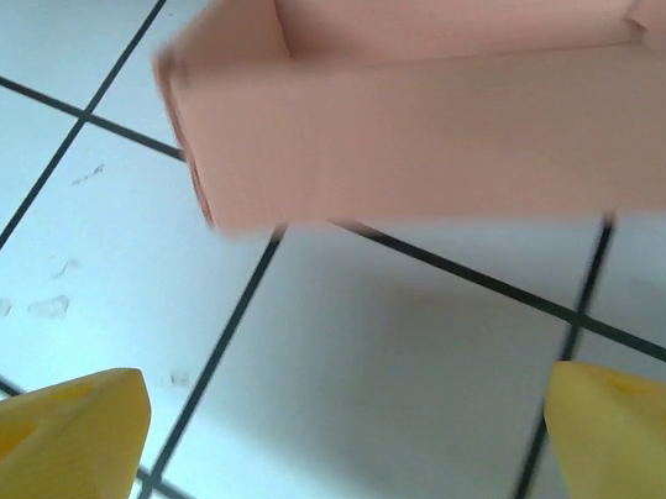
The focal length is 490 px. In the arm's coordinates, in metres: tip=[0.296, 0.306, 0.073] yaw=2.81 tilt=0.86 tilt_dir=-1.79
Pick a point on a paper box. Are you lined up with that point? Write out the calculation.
Paper box: pixel (442, 64)
Where the gripper would land if it went straight down: (371, 400)
Offset right in the picture ≈ 0.022 m
Offset up in the picture ≈ 0.051 m
Picture right, in the arm's axes = (cos(yaw), sin(yaw)) = (cos(2.81), sin(2.81)) = (-0.946, 0.326)
Picture up, in the arm's axes = (-sin(yaw), cos(yaw)) = (-0.326, -0.946)
Move = offset right × picture right + offset up × picture up = 0.022 × (-0.946, 0.326) + 0.051 × (-0.326, -0.946) = (-0.037, -0.041) m
Target = tip + move = (0.296, 0.306) + (-0.037, -0.041) = (0.259, 0.265) m
Length of the move = √((-0.037)² + (-0.041)²) = 0.055 m
Lined up (within 0.02 m)? 0.055 ≥ 0.02, so no
